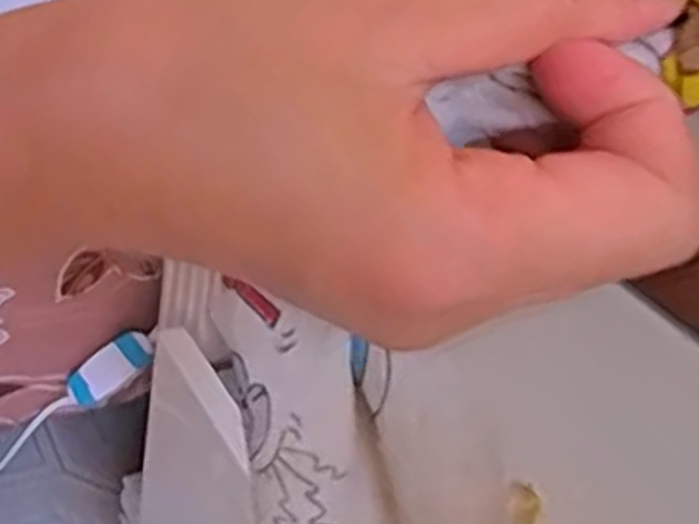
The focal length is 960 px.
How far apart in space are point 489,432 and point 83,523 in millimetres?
465

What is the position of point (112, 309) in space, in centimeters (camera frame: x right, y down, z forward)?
(-13.8, 2.8, 54.7)

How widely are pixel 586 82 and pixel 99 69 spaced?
0.096m

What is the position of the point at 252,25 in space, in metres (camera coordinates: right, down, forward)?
(-0.018, -0.043, 0.172)

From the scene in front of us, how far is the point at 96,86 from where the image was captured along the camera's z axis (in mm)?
169

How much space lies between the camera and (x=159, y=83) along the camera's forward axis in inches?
6.58

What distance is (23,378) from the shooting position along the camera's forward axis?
542mm

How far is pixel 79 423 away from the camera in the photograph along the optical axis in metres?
0.705

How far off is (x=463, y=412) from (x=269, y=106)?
0.359 ft

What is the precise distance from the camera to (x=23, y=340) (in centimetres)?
52.7

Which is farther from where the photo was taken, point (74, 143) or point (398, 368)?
point (398, 368)

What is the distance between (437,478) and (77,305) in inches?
13.16

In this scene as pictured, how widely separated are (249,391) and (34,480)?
18.41 inches

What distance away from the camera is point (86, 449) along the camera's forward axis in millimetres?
691

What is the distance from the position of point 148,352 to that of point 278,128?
1.326 feet

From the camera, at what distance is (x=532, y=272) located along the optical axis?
0.175 metres

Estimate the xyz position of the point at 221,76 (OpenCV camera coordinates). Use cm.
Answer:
(-2.3, -3.3, 16.8)

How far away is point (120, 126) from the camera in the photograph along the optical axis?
0.557ft

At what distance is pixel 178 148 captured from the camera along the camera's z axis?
0.557 ft
